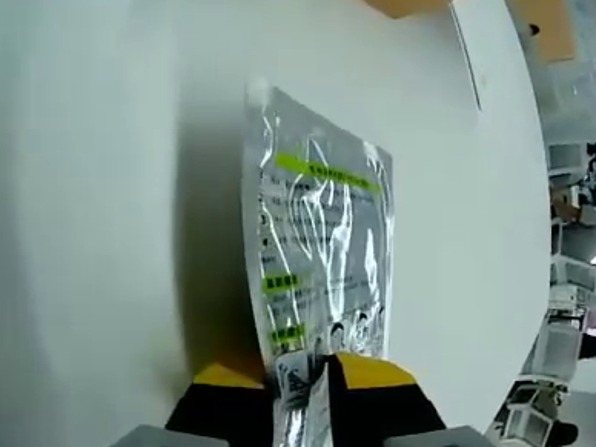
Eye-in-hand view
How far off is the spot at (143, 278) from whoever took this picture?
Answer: 103 mm.
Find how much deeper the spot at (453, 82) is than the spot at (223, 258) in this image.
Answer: 142 mm.
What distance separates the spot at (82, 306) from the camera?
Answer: 89 mm.
